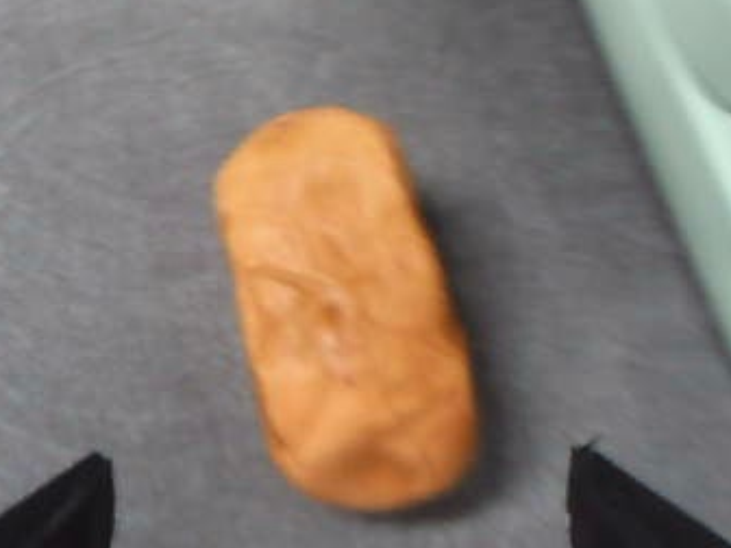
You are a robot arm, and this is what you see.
Input: In this picture, how far from the camera is the potato located at column 347, row 309? (Unit: meters) Leave out the unit.
Output: 0.208
Input: In this picture, how far from the camera is point column 140, row 309? (Unit: meters) Leave out the unit.
Output: 0.253
Input: In this picture, how far from the camera is point column 403, row 536? (Unit: meters) Leave out the unit.
Output: 0.240
Input: In this picture, how far from the camera is point column 255, row 146? (Unit: meters) Leave out the unit.
Output: 0.225
